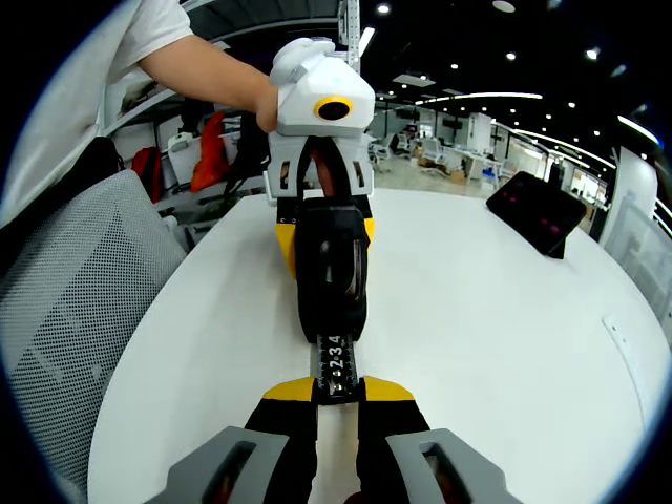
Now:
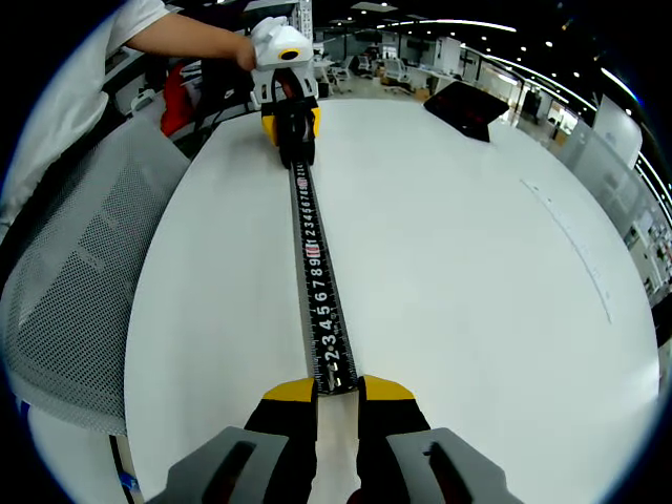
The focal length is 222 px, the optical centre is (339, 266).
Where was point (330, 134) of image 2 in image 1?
[381, 260]
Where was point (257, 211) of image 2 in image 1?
hidden
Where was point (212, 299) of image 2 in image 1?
out of view
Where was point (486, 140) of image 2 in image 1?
[560, 256]
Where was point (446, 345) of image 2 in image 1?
out of view
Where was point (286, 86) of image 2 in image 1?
[323, 171]
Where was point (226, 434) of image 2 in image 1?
on the gripper
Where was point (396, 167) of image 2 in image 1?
[483, 347]
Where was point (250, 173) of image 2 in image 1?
[247, 328]
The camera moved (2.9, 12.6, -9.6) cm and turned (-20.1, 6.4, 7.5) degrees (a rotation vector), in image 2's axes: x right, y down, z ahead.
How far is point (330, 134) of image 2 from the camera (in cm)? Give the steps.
In image 1: (381, 260)
Lens distortion: too large to triangulate
Depth ~ 32.4 cm
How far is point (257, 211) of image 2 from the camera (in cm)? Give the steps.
In image 1: hidden, so can't triangulate
Depth ~ 21.4 cm
